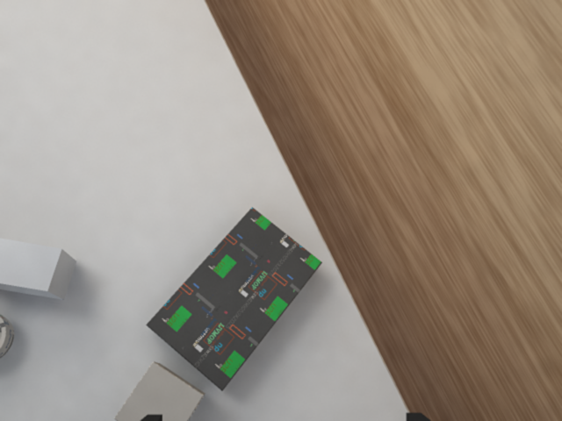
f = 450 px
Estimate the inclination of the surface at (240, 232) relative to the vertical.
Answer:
90 deg
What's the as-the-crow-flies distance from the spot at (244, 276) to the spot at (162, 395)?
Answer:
10.6cm
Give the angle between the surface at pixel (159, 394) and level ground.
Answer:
0 deg
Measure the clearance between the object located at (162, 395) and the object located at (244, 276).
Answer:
1.0cm
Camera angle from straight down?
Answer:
22 deg
